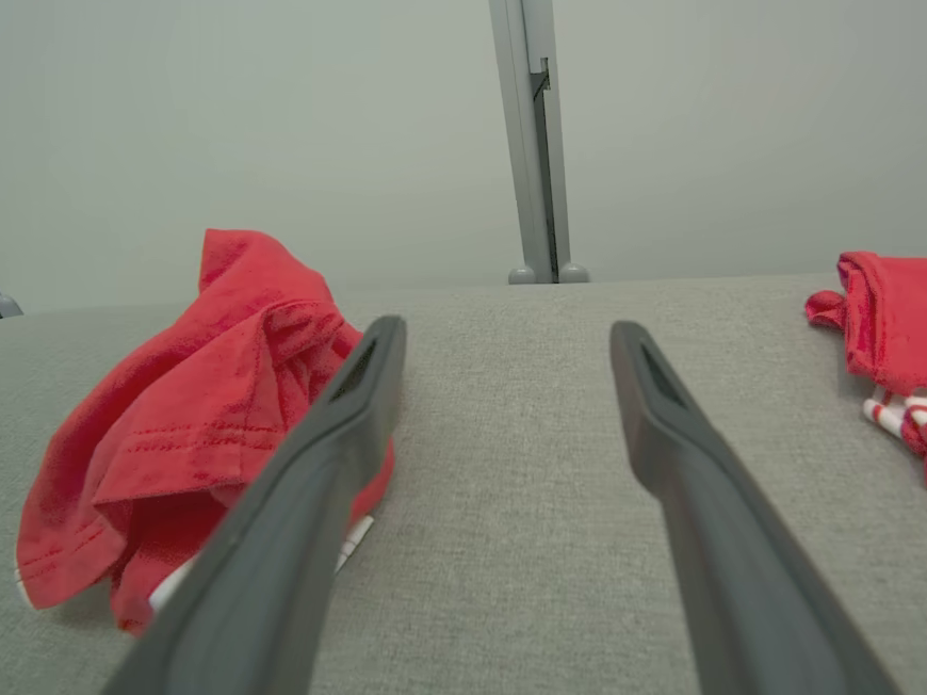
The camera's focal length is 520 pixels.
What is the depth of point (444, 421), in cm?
27.0
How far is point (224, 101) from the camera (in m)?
0.665
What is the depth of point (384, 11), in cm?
58.0
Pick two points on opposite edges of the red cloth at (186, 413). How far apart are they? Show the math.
True span ≈ 15.8 cm
Edge pixels: (42, 606), (300, 263)
Span in pixels = √((300 − 42)² + (606 − 263)²) = 429 px
